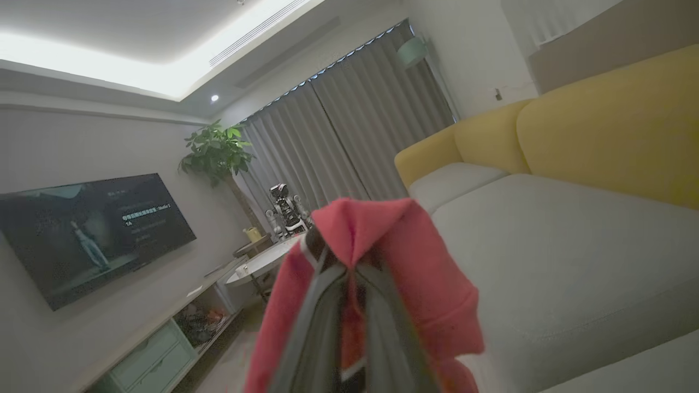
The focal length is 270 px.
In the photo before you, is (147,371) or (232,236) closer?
(147,371)

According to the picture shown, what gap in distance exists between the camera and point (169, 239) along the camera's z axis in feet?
6.904

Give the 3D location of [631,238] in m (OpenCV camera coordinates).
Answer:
(0.662, 0.118, 0.584)

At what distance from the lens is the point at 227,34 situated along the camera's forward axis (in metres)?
2.658

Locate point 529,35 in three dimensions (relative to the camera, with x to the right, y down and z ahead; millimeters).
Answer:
(1044, -866, 1470)

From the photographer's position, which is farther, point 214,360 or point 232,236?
point 232,236

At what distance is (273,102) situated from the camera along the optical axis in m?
3.477

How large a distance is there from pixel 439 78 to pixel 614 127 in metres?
2.565

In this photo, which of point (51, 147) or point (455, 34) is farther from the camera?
point (455, 34)

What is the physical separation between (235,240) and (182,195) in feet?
2.313

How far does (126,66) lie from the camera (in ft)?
7.724

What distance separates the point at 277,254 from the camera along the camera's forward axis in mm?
1968

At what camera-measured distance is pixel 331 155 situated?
345.3 cm

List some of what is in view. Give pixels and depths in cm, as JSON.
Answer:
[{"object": "wall-mounted television", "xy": [87, 235], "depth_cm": 160.9}, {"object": "leafy plant", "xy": [215, 149], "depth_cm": 289.6}]

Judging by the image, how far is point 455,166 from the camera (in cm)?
224.3

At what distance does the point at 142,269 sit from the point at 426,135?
9.940 ft

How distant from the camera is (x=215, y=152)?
2901mm

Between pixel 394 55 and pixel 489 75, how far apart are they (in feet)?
4.878
